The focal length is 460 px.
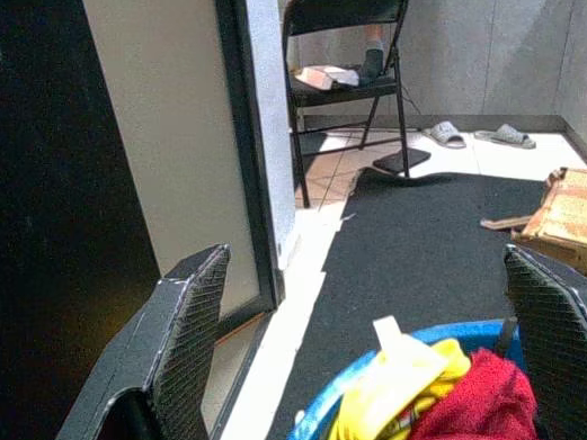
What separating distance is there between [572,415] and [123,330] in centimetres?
7.7

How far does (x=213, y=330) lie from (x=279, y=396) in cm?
87.2

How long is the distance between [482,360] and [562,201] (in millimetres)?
948

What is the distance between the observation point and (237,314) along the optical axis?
107.2 cm

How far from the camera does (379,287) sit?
1173mm

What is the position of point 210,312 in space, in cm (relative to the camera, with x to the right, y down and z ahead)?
(-1.8, 2.0, 10.0)

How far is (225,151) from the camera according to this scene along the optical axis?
0.913m

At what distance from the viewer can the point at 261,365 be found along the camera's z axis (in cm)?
98.7

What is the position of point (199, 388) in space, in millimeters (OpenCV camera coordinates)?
(-18, 33, 92)

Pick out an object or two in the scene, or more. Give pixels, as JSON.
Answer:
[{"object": "folding chair", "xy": [344, 25]}]

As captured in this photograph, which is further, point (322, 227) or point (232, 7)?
point (322, 227)

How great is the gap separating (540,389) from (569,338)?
0.019m

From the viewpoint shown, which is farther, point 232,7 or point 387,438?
point 232,7

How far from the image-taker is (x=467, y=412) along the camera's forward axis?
0.259 meters

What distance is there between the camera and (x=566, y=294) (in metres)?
0.082

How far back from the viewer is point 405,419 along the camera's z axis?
26.8 cm

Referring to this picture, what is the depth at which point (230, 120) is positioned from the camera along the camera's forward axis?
902 millimetres
